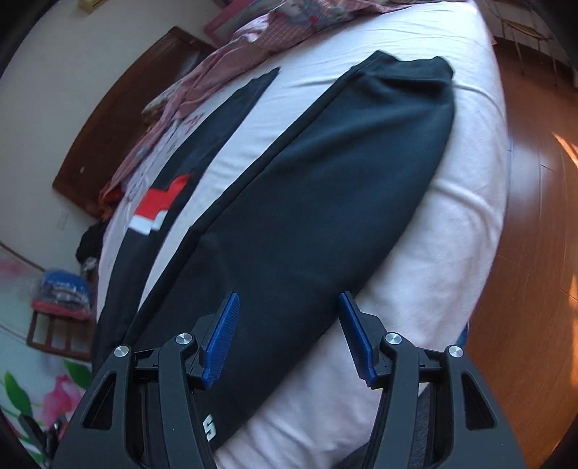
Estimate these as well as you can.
How far does the white sheet at <451, 224> lie from the point of view of this shot? (in cm) Answer in JSON.

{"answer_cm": 11.7}

Does point <123, 122> appear deeper in the image than point <414, 380>? Answer in JSON.

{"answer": true}

I need the depth offset of point <109, 292> relative to point <293, 283>, please. (in cm) Answer in JSON.

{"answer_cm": 18.6}

